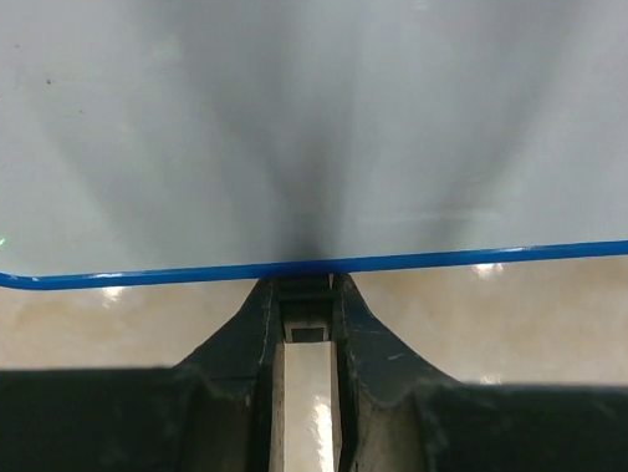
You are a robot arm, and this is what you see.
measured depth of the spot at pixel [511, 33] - 129 millimeters
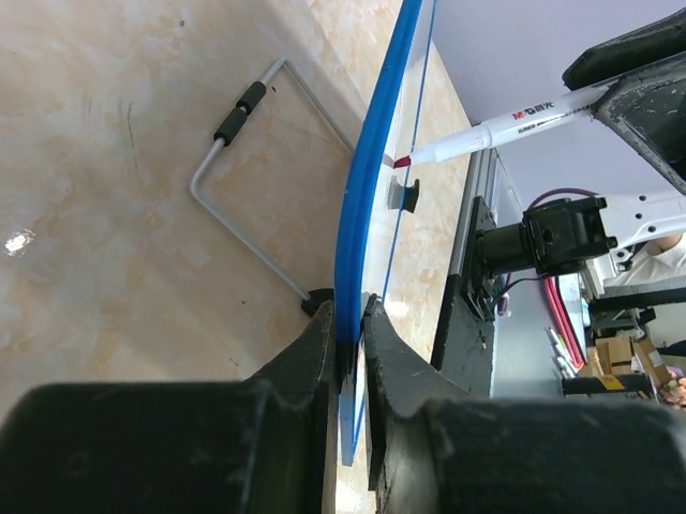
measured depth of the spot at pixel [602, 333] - 4760 millimeters
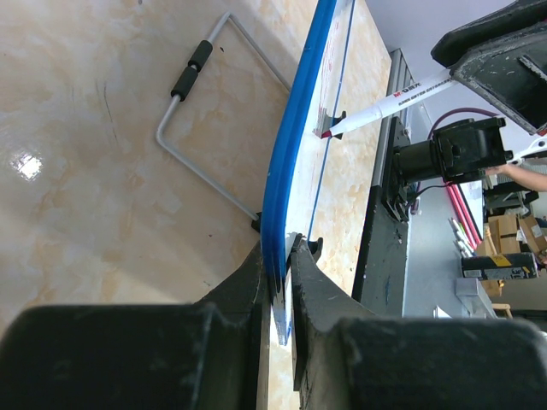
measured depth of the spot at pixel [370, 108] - 194 millimeters
